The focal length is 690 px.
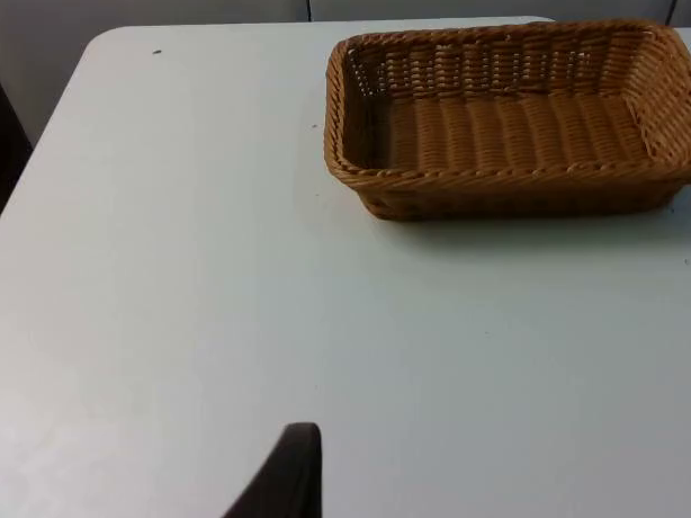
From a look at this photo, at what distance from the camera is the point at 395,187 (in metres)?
0.500

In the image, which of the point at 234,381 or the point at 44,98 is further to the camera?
the point at 44,98

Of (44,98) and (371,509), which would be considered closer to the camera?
(371,509)

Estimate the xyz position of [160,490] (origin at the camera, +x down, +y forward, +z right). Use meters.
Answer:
(0.141, 0.421, -0.112)

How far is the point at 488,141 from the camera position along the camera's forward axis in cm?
62.0

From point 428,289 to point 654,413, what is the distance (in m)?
0.171

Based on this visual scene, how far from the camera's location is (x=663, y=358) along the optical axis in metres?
0.462

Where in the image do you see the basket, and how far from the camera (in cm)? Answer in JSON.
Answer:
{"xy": [512, 115], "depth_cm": 64.3}

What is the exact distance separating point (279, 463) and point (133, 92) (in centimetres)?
67.6

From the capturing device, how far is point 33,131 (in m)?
1.003

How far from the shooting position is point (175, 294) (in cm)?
52.5

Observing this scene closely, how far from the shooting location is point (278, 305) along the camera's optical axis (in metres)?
0.512

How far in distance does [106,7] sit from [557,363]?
2.249 feet

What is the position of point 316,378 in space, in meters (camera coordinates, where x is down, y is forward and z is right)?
(0.081, 0.467, -0.019)

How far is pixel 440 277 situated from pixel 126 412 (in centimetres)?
24.2

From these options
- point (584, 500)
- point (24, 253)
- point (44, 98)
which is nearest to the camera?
point (584, 500)

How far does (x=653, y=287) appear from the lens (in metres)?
0.503

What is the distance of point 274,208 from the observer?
0.583 m
